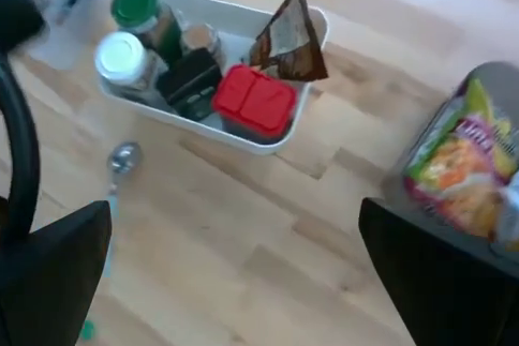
> Can you tell which is nearer the fingertips, the white tray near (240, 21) or the snack packet near (469, 160)?
the snack packet
> To get the tool pointing straight at the brown packet near (285, 55), which way do I go and by how much? No need to be exact.
right 6cm, up 3cm
> What is the depth gap between the gripper fingertips and the brown packet near (285, 55), along the approach direction only? No need to be exact.
approx. 24cm
